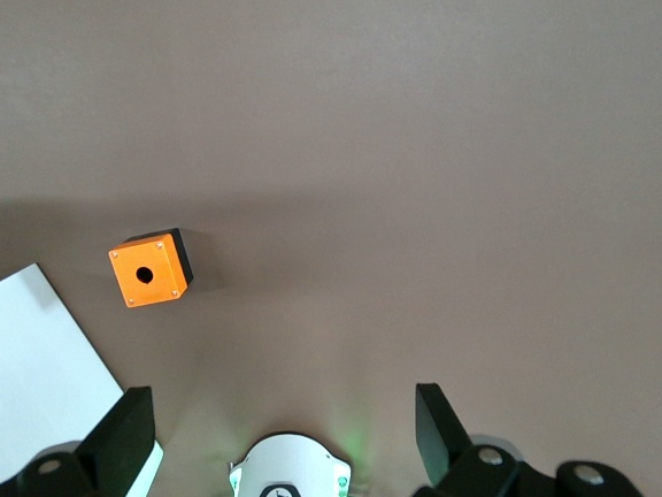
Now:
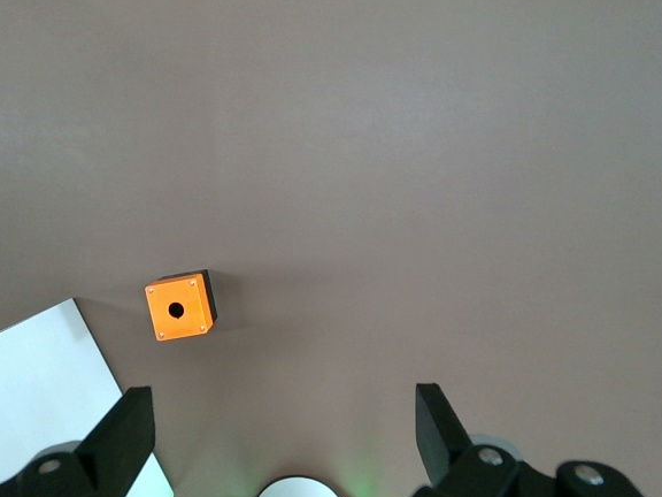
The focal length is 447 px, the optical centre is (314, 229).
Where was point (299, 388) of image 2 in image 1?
[284, 347]
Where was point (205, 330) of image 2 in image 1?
[178, 295]
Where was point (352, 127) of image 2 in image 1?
[332, 59]
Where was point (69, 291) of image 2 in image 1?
[29, 256]
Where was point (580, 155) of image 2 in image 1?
[596, 86]
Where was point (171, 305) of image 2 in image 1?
[139, 270]
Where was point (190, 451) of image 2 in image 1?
[176, 411]
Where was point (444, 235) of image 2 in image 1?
[438, 182]
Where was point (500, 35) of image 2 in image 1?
out of view
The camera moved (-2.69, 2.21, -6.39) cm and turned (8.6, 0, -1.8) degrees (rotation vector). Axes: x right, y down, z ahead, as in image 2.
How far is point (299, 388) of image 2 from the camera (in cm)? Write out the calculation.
Match in image 1: (284, 347)
Lens distortion: small
Corrected for the turn = (284, 347) rotated by (-8.6, 0, 1.8) degrees = (277, 421)
Disparity in y = 421 − 388 = 33 px
Pixels from centre = 421 − 229 = 192 px
Depth = (focal length × move down − pixels from centre × move ahead) / disparity = (447 × 2.21 − 192 × (-6.39)) / 33 = (987.87 − (-1226.88)) / 33 = 2214.75 / 33 = 67.1 cm
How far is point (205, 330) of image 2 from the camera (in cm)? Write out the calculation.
Match in image 1: (178, 295)
Lens distortion: small
Corrected for the turn = (178, 295) rotated by (-8.6, 0, 1.8) degrees = (170, 361)
Disparity in x = 170 − 205 = -35 px
Pixels from centre = 170 − 314 = -144 px
Depth = (focal length × move right − pixels from centre × move ahead) / disparity = (447 × (-2.69) − (-144) × (-6.39)) / (-35) = (-1202.43 − 920.16) / (-35) = -2122.59 / (-35) = 60.6 cm
